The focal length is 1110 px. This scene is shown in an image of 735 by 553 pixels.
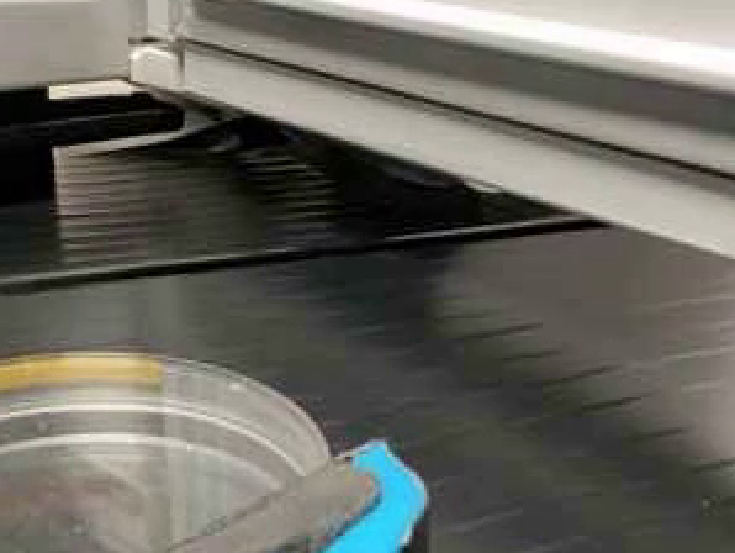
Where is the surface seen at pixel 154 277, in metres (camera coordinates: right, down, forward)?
(-0.070, 0.001, 0.368)

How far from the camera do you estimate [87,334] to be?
0.312 metres

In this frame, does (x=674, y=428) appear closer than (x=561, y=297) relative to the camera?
Yes

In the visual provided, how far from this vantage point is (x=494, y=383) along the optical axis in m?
0.297

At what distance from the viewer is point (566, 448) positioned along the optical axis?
0.861 feet

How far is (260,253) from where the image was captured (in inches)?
15.54

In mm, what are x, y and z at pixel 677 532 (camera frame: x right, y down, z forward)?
(65, 54, 229)

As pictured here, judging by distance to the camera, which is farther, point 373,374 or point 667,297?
point 667,297

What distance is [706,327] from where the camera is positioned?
1.138ft

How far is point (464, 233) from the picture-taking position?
431 mm

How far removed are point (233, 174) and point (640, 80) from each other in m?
0.247

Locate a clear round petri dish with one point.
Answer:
(16,502)

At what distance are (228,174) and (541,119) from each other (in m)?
0.214

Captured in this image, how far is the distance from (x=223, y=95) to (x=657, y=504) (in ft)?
0.868

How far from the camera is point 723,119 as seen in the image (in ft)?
0.892

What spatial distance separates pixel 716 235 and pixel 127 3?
0.291 meters

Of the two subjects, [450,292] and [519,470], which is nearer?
[519,470]

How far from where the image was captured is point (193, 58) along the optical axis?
1.495 ft
